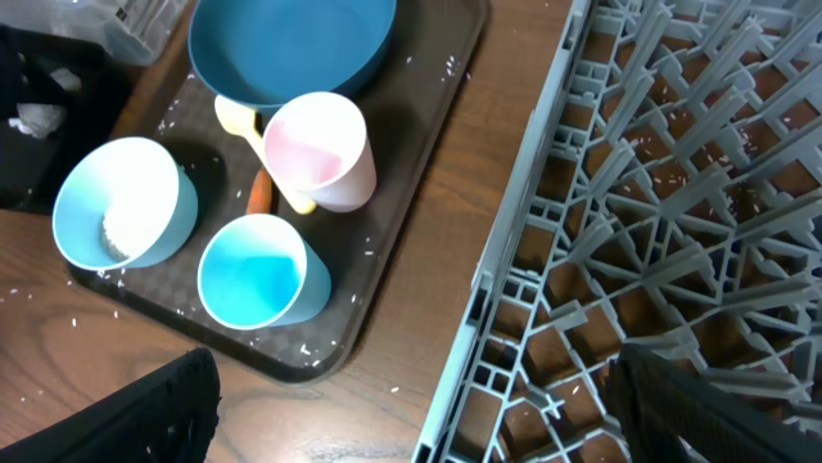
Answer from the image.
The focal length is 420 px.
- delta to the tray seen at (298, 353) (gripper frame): left by 0.089 m, down by 0.159 m, forward by 0.192 m
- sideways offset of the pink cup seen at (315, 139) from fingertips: left by 0.075 m
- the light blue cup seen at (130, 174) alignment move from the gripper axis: left by 0.262 m, down by 0.043 m
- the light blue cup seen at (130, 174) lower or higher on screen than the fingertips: higher
